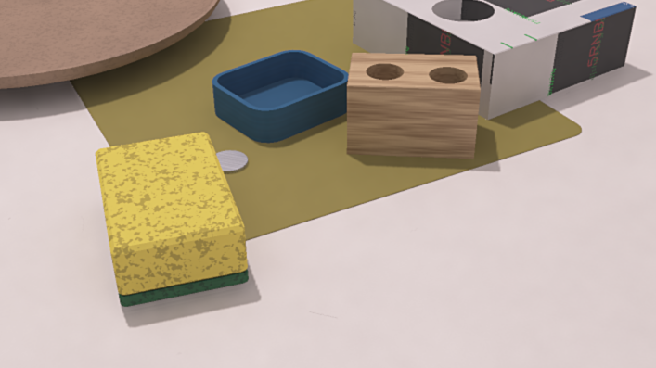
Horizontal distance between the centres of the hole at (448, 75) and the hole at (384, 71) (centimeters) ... 3.4 cm
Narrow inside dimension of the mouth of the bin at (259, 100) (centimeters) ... 5.4 cm
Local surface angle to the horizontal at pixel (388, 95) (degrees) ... 90 degrees
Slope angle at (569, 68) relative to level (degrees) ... 90 degrees
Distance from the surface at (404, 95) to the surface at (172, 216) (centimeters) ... 14.7 cm
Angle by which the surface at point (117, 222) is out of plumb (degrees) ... 90 degrees
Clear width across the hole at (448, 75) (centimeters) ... 2.1 cm
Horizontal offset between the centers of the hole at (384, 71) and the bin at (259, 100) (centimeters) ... 7.0 cm
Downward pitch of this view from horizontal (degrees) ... 34 degrees
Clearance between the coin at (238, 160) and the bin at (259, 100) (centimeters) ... 1.6 cm
